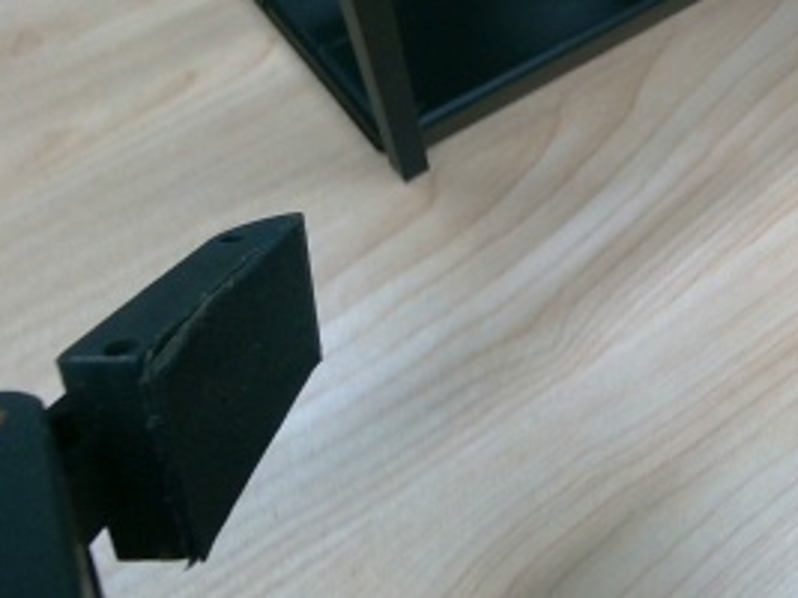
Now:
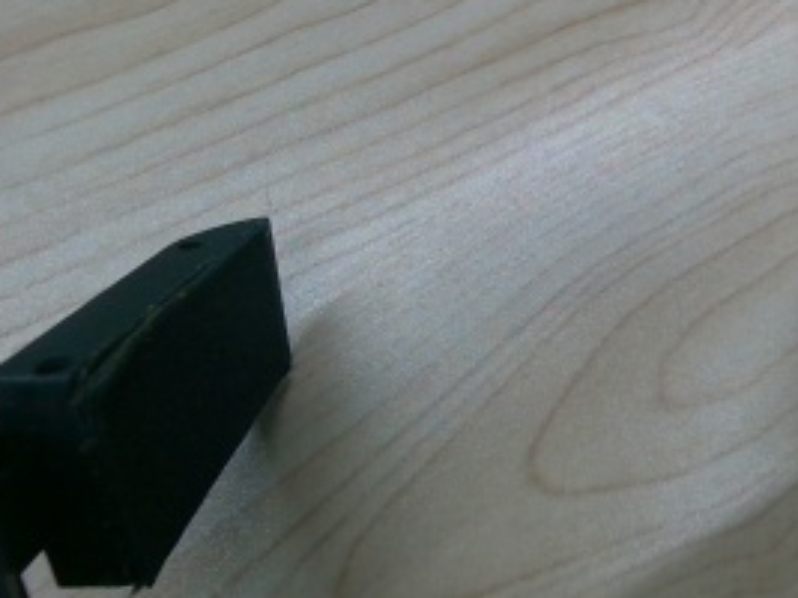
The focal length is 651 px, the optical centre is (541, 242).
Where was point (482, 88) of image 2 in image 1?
[415, 413]
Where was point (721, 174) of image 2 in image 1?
[574, 467]
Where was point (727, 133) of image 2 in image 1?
[578, 434]
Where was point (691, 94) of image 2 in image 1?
[554, 405]
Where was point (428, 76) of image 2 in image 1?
[379, 407]
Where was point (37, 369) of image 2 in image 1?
on the gripper
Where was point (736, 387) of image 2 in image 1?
out of view
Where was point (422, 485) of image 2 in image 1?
out of view
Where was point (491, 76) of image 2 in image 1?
[421, 403]
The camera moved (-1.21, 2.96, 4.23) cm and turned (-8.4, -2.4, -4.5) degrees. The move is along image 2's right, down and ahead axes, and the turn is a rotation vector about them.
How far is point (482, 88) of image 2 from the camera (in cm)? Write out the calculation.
In image 1: (415, 413)
Lens distortion: small
With the camera's turn undone = (415, 413) rotated by (8.4, 2.4, 4.5) degrees = (437, 304)
Parallax in y = 304 - 88 = 216 px
Pixels from centre = 304 - 242 = 62 px
Depth = (focal length × move down - pixels from centre × move ahead) / parallax = (651 × 2.96 - 62 × 4.23) / 216 = (1926.96 - 262.26) / 216 = 1664.7 / 216 = 7.7 cm
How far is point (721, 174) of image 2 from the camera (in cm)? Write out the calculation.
In image 1: (574, 467)
Lens distortion: small
With the camera's turn undone = (574, 467) rotated by (8.4, 2.4, 4.5) degrees = (586, 368)
Parallax in y = 368 - 174 = 194 px
Pixels from centre = 368 - 242 = 126 px
Depth = (focal length × move down - pixels from centre × move ahead) / parallax = (651 × 2.96 - 126 × 4.23) / 194 = (1926.96 - 532.98) / 194 = 1393.98 / 194 = 7.2 cm
